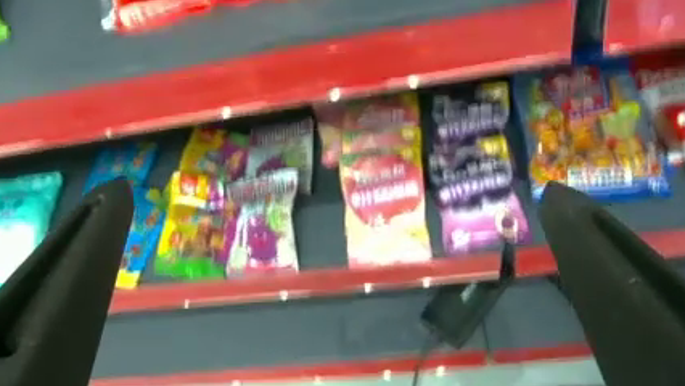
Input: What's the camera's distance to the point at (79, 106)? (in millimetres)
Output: 392 millimetres
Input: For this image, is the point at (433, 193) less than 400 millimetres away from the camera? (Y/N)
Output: N
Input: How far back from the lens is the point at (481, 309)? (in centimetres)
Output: 104.3 centimetres
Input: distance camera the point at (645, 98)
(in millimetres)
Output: 765 millimetres
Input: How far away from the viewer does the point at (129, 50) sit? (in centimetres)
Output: 39.4 centimetres
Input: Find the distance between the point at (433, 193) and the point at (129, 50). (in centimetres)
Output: 47.6 centimetres
